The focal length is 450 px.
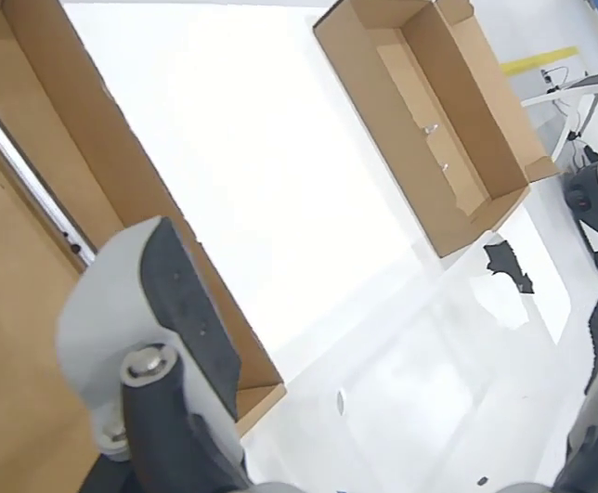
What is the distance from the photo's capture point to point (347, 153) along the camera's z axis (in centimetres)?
50.8

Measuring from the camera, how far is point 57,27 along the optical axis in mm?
289

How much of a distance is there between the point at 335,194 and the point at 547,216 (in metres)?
2.219

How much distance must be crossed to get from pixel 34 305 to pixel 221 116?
215mm

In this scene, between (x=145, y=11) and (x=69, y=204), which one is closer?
(x=69, y=204)

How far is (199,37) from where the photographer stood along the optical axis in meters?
0.424

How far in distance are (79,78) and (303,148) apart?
222 millimetres

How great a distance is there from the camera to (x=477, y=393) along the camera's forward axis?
0.510 meters

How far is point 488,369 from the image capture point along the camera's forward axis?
21.15 inches

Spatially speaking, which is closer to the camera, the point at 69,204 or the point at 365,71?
the point at 69,204

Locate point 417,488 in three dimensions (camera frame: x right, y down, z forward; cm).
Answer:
(11.1, 23.3, 41.4)

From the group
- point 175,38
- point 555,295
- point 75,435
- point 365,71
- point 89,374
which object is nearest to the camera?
point 89,374

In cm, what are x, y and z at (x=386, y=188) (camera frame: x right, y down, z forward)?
(10.5, -6.9, 52.7)

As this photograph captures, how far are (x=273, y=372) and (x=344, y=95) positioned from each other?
36.2 centimetres

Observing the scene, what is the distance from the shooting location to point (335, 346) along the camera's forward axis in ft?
1.357

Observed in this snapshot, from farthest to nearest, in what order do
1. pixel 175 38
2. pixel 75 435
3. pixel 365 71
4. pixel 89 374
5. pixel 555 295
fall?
pixel 555 295
pixel 365 71
pixel 175 38
pixel 75 435
pixel 89 374

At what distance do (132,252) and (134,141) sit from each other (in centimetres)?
20.9

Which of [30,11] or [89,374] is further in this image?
[30,11]

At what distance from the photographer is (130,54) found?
0.379 m

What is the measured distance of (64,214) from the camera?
0.988 feet

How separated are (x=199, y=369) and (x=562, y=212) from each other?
112.63 inches

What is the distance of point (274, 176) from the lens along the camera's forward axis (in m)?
0.435

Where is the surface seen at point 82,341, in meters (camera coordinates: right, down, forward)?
(-0.041, 0.018, 0.092)
